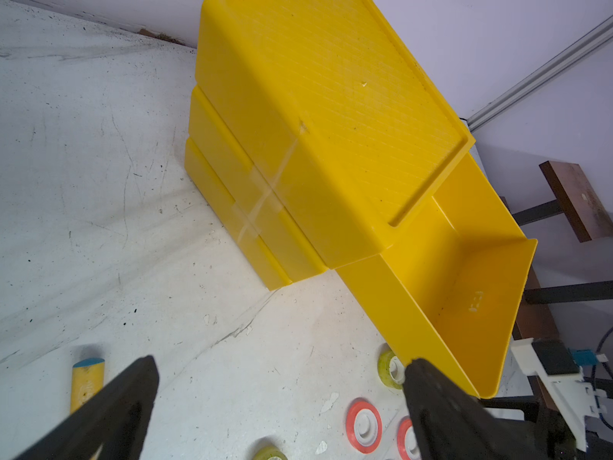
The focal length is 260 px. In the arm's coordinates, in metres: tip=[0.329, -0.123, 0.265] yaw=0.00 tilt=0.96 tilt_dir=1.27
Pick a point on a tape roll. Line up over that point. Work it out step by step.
Tape roll: at (363, 416)
Going straight down, the gripper lands at: (201, 358)
Offset right in the picture ~ 0.226 m
Offset up in the picture ~ -0.069 m
Picture right, in the arm's axes = (cos(yaw), sin(yaw)) = (cos(0.00), sin(0.00)) = (1.000, 0.000)
Picture up, in the arm's axes = (-sin(yaw), cos(yaw)) = (0.000, 1.000)
Move = offset right * picture right + offset up * picture up = 0.226 * (1.000, 0.000) + (-0.069) * (0.000, 1.000) = (0.226, -0.069) m
New position = tip + move = (0.329, -0.123) + (0.226, -0.069) = (0.555, -0.192) m
Distance to move = sqrt(0.226**2 + (-0.069)**2) = 0.236 m
Already lined up (within 0.02 m)? 0.236 >= 0.02, so no
